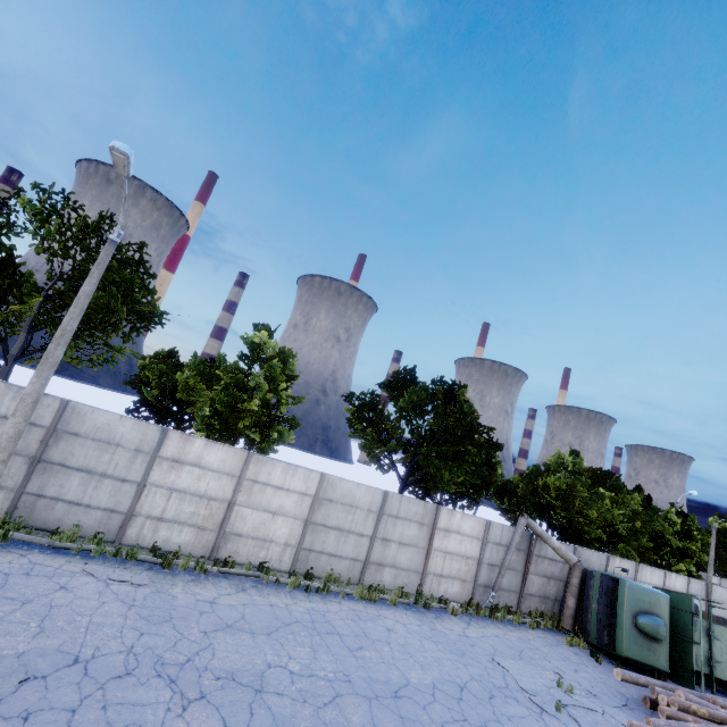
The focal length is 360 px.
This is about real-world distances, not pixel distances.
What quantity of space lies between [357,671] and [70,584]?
7187 mm

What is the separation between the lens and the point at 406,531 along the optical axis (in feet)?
50.9

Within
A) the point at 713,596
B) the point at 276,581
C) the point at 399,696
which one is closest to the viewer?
the point at 399,696

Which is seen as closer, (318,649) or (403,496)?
(318,649)

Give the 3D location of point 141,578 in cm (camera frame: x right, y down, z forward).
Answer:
(-599, 580, 980)

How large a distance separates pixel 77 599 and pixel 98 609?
1.88 ft

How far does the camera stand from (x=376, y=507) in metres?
14.9

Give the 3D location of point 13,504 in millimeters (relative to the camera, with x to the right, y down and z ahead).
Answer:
(-9995, 4033, 10367)

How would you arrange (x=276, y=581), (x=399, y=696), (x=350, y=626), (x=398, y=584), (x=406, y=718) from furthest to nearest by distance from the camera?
(x=398, y=584) > (x=276, y=581) > (x=350, y=626) > (x=399, y=696) > (x=406, y=718)

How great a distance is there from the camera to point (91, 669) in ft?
21.2

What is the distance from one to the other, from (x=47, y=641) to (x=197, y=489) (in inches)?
222

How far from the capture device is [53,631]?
707 centimetres

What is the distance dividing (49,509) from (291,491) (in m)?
7.18

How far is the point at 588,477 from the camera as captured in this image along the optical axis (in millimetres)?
31906

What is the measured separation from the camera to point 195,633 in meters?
8.37

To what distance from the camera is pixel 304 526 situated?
44.8 feet

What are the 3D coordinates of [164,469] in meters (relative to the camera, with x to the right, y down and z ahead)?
(-6.57, 3.50, 11.98)

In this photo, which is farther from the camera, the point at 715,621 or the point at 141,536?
the point at 715,621

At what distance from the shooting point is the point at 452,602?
597 inches

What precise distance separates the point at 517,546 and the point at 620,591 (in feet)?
13.7

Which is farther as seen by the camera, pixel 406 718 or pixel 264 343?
pixel 264 343

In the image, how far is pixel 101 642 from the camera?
718 cm

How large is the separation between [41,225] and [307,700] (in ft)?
54.8
